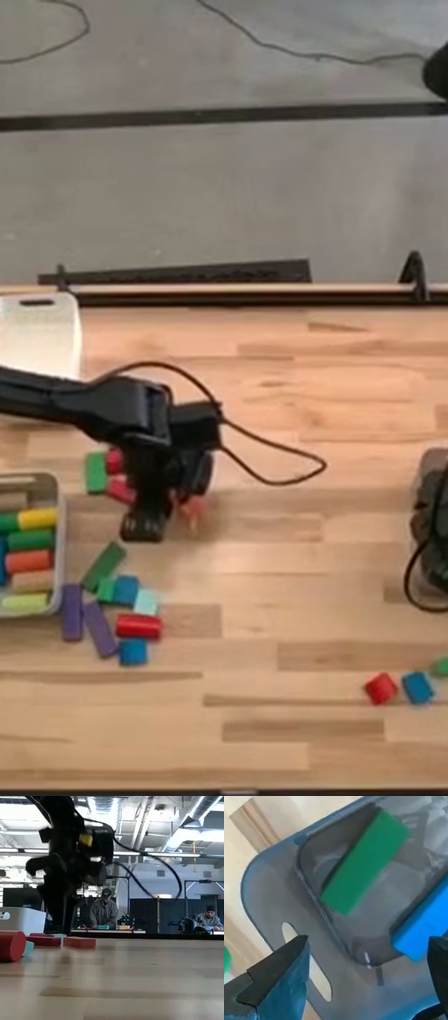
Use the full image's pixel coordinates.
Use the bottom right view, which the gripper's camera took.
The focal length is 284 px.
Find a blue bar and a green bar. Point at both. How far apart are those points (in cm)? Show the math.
Blue bar: at (437, 914), depth ≈ 20.2 cm
Green bar: at (362, 862), depth ≈ 18.9 cm
Difference in the image plane ≈ 6.5 cm
Depth difference = 20.2 - 18.9 = 1.3 cm
Distance = sqrt(difference in the image plane^2 + depth difference^2) = sqrt(6.5^2 + 1.3^2) = 6.6 cm
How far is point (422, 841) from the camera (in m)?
0.20
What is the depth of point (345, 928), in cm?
22.7
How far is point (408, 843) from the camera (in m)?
0.20
